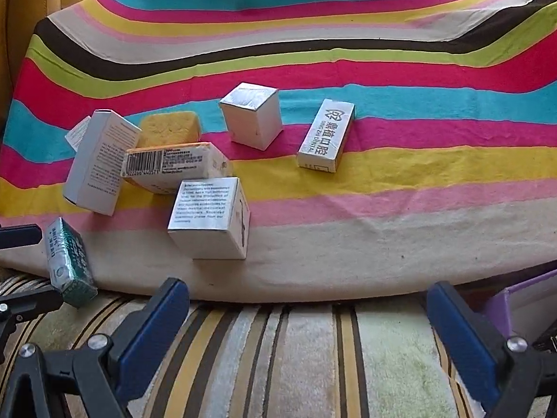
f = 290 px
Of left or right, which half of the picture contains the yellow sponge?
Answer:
left
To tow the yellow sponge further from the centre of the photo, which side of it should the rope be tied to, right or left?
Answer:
left
